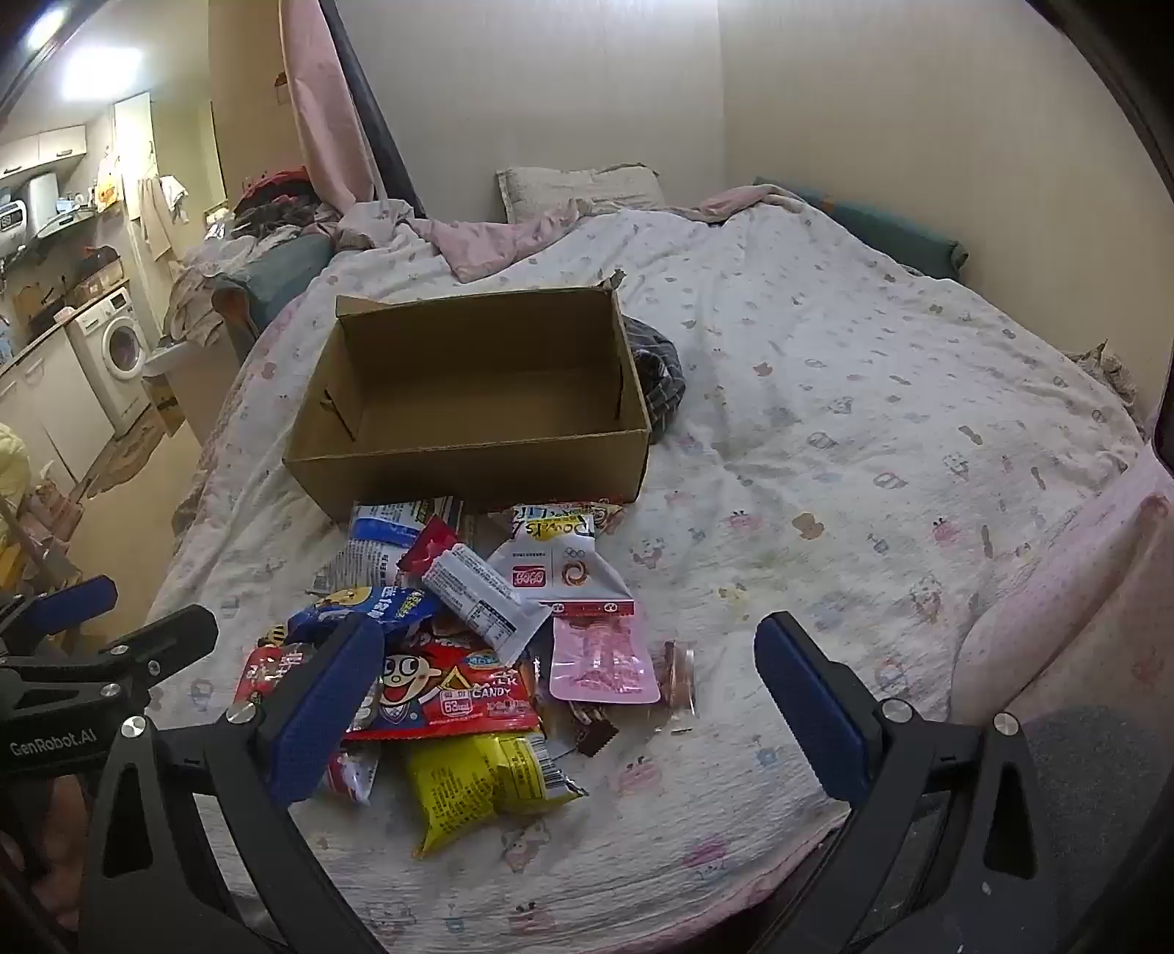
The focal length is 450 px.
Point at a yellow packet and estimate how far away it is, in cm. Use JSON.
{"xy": [485, 778], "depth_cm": 17.2}
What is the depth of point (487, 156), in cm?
137.8
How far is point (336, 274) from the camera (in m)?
0.632
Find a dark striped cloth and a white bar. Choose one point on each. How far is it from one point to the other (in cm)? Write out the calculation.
Dark striped cloth: pixel (661, 375), depth ≈ 43.2 cm
White bar: pixel (485, 595), depth ≈ 25.9 cm
Gap in the image plane ≈ 22.5 cm
Depth gap = 43.2 − 25.9 = 17.3 cm
Distance = √(gap in the image plane² + depth gap²) = √(22.5² + 17.3²) = 28.4 cm
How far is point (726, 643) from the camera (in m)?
0.260
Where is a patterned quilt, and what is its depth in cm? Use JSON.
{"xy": [844, 441], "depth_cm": 36.1}
